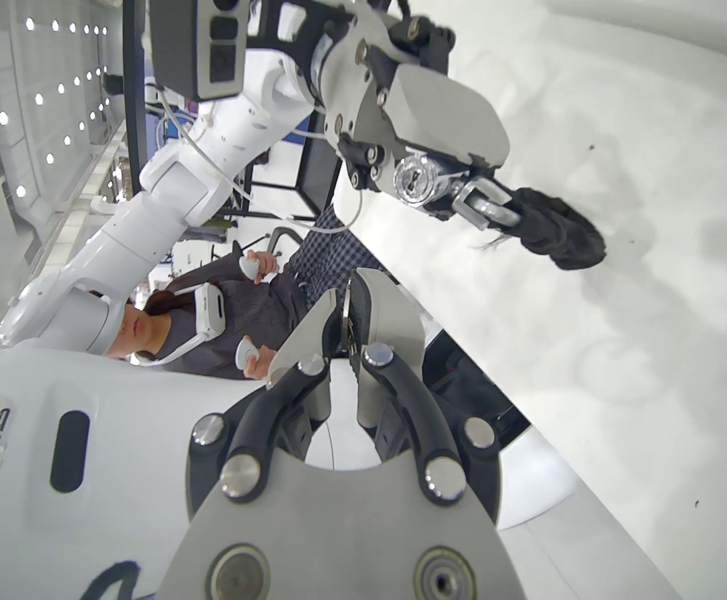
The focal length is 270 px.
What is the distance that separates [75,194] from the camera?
4.466m

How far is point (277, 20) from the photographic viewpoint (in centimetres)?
15.4

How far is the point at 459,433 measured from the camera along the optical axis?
7.2cm

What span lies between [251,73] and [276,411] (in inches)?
12.31

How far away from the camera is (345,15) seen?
0.159 meters

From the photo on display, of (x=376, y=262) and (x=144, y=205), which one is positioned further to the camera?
(x=376, y=262)

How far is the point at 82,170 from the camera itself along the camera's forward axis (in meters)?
4.751

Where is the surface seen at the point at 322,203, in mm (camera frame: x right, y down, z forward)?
(-139, -375, 1180)

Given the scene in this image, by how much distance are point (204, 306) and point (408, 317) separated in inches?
30.94

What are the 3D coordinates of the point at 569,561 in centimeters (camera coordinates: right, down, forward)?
(72.5, 91.0, 77.7)

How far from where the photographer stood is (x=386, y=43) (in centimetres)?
12.3

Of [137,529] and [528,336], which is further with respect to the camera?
[528,336]

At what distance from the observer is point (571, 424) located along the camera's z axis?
0.297 metres

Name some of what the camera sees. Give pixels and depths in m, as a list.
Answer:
- key (347, 323): 0.111 m

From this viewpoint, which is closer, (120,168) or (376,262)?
(376,262)

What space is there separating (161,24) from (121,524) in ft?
1.092

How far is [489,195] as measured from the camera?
11.6 cm

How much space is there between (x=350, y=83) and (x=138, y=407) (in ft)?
1.124
